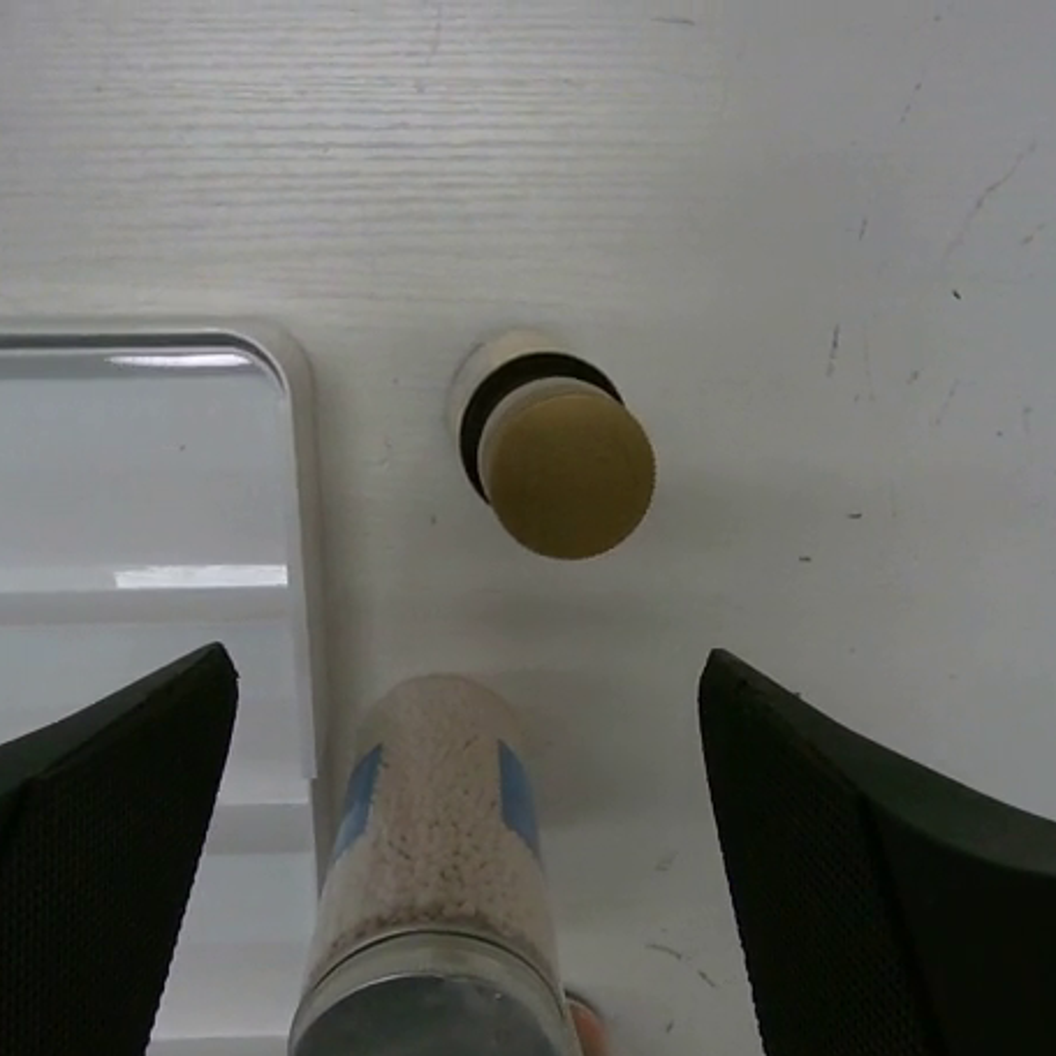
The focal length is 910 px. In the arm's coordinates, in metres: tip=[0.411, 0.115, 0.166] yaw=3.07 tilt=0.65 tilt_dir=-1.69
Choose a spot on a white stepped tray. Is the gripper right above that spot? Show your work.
White stepped tray: at (10, 522)
Going straight down, the gripper lands at: (467, 507)
Offset right in the picture ≈ -0.147 m
Offset up in the picture ≈ -0.004 m
Picture right, in the arm's axes = (cos(yaw), sin(yaw)) = (cos(3.07), sin(3.07)) = (-0.997, 0.072)
Picture up, in the arm's axes = (-sin(yaw), cos(yaw)) = (-0.072, -0.997)
Move = offset right × picture right + offset up × picture up = -0.147 × (-0.997, 0.072) + (-0.004) × (-0.072, -0.997) = (0.147, -0.007) m
Goal = tip + move = (0.411, 0.115) + (0.147, -0.007) = (0.558, 0.108) m
Length of the move = √(0.147² + (-0.007)²) = 0.147 m
Lined up (within 0.02 m)? 0.147 ≥ 0.02, so no
